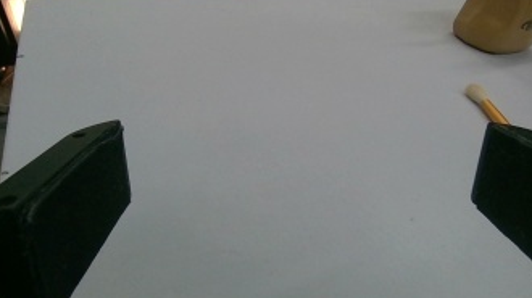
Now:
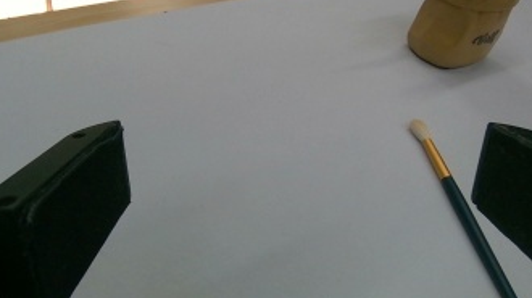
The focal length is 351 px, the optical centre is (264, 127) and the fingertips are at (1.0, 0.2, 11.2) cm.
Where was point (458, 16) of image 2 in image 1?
[510, 0]
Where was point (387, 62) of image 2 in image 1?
[436, 43]
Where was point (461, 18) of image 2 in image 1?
[513, 2]
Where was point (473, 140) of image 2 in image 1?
[527, 109]
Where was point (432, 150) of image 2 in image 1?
[492, 109]
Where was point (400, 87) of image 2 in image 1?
[451, 63]
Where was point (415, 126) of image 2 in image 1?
[471, 90]
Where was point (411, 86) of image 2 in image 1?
[462, 63]
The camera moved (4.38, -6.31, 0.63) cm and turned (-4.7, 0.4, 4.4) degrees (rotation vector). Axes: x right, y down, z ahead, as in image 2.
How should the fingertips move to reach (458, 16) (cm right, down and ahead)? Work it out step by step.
In image 1: (510, 0)
Lens distortion: small
Corrected for the turn = (510, 0) rotated by (4.7, -0.4, -4.4) degrees = (503, -52)
Parallax in y = -52 - 16 = -68 px
Pixels from centre = -52 - 127 = -179 px
Depth = (focal length · move down - pixels from centre · move ahead) / parallax = (351 · (-6.31) - (-179) · 0.63) / (-68) = (-2214.81 - (-112.77)) / (-68) = -2102.04 / (-68) = 30.9 cm
Right of the camera ≈ 17.3 cm
Down from the camera ≈ -9.8 cm
Offset = (right, down, depth) - fingertips = (17.3, -9.8, 30.9) - (1.0, 0.2, 11.2) = (16.3, -10.0, 19.7) cm
Between the fingers? no
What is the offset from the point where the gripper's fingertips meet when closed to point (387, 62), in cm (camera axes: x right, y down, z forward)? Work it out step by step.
In image 1: (436, 43)
Lens distortion: small
Corrected for the turn = (436, 43) rotated by (4.7, -0.4, -4.4) degrees = (429, -1)
Parallax in y = -1 - 62 = -63 px
Pixels from centre = -1 - 127 = -128 px
Depth = (focal length · move down - pixels from centre · move ahead) / parallax = (351 · (-6.31) - (-128) · 0.63) / (-63) = (-2214.81 - (-80.64)) / (-63) = -2134.17 / (-63) = 33.9 cm
Right of the camera = (x - centre x) · depth / focal length = (387 - 264) · 33.9 / 351 = 11.9 cm
Down from the camera = (y - centre y) · depth / focal length = (62 - 127) · 33.9 / 351 = -6.3 cm
Offset = (right, down, depth) - fingertips = (11.9, -6.3, 33.9) - (1.0, 0.2, 11.2) = (10.9, -6.5, 22.7) cm
Between the fingers? no
